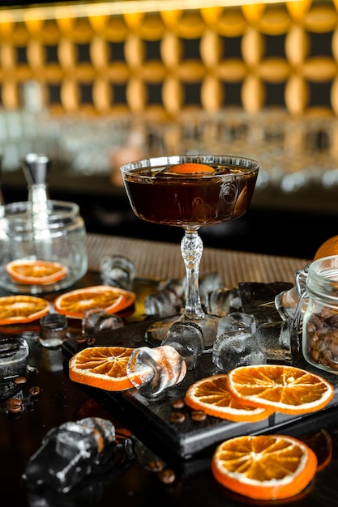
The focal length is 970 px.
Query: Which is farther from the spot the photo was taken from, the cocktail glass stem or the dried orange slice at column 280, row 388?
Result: The cocktail glass stem.
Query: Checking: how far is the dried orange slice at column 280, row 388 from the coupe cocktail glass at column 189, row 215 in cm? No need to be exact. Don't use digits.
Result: Fifteen centimetres.
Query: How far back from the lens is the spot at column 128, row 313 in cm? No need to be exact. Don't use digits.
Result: Eighty centimetres.
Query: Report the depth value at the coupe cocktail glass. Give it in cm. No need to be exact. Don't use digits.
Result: Sixty-nine centimetres.
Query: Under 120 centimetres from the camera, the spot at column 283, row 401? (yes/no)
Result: Yes.
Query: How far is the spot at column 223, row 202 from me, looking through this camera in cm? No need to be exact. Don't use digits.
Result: Sixty-nine centimetres.
